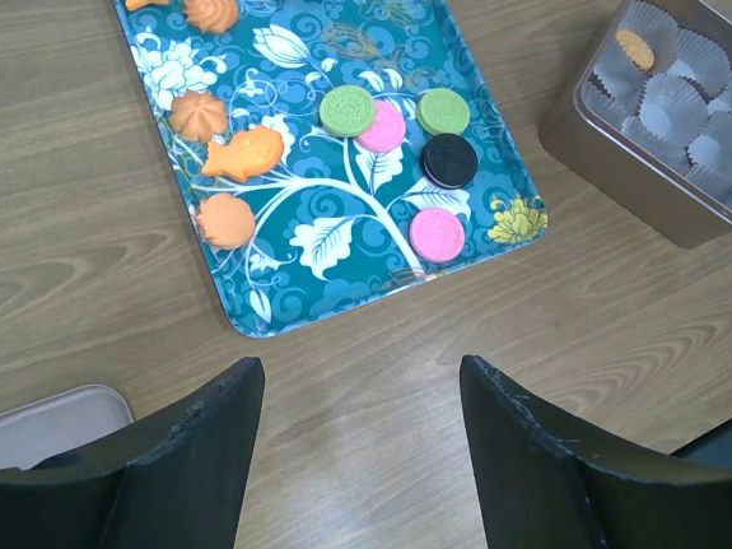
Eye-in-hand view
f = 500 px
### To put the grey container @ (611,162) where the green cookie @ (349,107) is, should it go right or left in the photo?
left

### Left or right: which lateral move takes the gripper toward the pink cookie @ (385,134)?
right

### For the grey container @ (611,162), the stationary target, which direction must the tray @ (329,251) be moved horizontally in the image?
right

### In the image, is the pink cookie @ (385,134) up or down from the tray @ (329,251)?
up

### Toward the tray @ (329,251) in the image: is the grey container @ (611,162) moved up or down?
down

